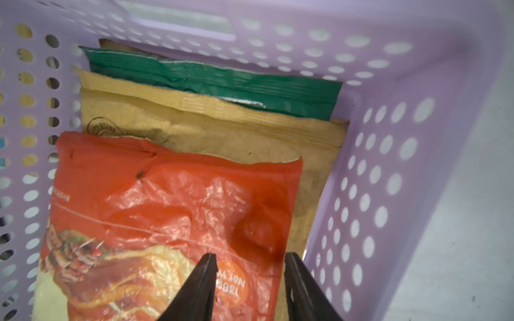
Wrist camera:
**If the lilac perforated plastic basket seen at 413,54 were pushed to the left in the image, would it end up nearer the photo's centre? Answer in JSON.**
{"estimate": "yes"}

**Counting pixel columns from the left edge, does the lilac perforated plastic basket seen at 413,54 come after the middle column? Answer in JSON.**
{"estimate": "yes"}

